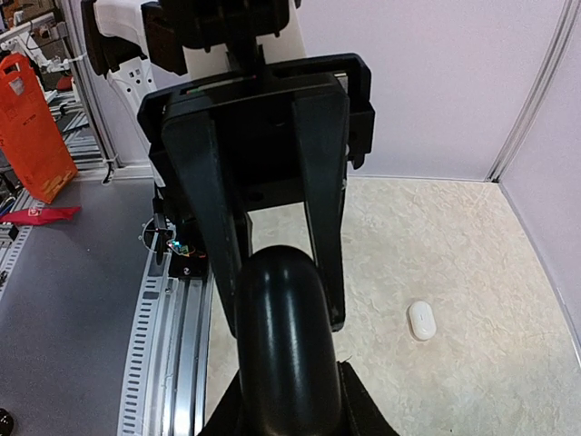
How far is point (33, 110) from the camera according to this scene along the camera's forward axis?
1.528 ft

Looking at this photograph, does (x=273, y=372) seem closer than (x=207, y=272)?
Yes

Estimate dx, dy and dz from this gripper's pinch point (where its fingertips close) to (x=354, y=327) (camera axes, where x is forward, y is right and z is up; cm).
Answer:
(36.4, 9.7, -12.0)

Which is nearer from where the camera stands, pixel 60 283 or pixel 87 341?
pixel 87 341

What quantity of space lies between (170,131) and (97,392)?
0.460 metres

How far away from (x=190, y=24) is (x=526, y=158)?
0.850 metres

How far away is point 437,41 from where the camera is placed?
49.2cm

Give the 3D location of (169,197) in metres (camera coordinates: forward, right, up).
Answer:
(0.443, -0.185, 0.029)

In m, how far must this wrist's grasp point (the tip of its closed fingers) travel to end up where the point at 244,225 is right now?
0.067

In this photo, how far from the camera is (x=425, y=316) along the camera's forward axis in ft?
1.470

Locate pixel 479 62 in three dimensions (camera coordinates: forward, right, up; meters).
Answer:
(0.518, 0.399, 0.328)

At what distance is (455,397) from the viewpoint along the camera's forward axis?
1.231 ft

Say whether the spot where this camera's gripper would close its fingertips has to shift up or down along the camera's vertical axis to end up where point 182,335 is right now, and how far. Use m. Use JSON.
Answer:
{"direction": "down", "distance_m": 0.129}

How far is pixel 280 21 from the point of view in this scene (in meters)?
0.078

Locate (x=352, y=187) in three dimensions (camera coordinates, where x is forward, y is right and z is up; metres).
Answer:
(0.666, 0.133, 0.063)

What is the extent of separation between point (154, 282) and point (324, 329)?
0.489 meters

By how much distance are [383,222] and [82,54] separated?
2.281ft

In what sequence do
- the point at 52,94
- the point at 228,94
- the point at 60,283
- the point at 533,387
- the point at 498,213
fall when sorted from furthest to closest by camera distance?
the point at 52,94
the point at 498,213
the point at 60,283
the point at 533,387
the point at 228,94

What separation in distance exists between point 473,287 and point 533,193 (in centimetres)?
34.0

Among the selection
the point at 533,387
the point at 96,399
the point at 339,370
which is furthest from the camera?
the point at 533,387

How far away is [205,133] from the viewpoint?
0.100 metres

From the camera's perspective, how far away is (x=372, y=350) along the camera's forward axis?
432 mm

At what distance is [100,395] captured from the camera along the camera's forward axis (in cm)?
34.8

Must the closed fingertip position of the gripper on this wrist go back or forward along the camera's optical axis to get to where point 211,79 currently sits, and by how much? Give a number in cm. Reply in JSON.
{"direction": "forward", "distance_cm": 2.7}

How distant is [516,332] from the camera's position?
17.38 inches

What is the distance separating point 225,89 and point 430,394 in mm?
479

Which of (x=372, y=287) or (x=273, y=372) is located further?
(x=372, y=287)
